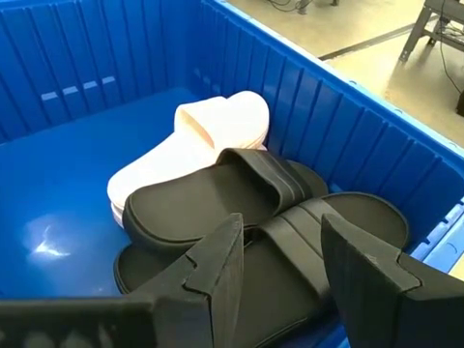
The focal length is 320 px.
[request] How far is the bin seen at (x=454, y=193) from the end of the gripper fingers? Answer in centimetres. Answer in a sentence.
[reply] The separation between the fingertips and the bin seen at (x=454, y=193) measures 26.4cm.
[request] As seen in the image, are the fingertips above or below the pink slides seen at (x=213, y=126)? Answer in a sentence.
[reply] The fingertips appear below the pink slides seen at (x=213, y=126) in the image.
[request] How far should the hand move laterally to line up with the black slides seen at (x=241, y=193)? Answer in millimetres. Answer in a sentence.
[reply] The lateral offset of the black slides seen at (x=241, y=193) from the gripper fingertips is 31mm to the left.
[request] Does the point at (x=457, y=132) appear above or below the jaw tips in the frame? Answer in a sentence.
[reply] The point at (x=457, y=132) appears above the jaw tips in the frame.
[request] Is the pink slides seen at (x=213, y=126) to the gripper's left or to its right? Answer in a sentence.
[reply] With the gripper as reference, the pink slides seen at (x=213, y=126) sits to the left.
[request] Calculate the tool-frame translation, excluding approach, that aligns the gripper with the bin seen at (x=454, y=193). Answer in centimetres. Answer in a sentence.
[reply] Aligning the claw with the bin seen at (x=454, y=193) in gripper coordinates takes 17.8cm to the right and 7.0cm down.
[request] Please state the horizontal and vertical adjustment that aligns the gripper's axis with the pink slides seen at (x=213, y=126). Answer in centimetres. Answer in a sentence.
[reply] The sideways and vertical offset from the gripper's axis to the pink slides seen at (x=213, y=126) is 6.9cm to the left and 2.9cm down.
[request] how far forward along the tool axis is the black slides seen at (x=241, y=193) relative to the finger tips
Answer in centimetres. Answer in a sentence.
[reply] Looking down the gripper's axis, the fingertips are behind the black slides seen at (x=241, y=193) by 23.1cm.
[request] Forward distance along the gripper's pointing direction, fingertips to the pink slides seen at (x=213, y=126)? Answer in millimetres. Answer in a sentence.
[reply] For the fingertips to be even with the pink slides seen at (x=213, y=126), the arm must advance 296mm.
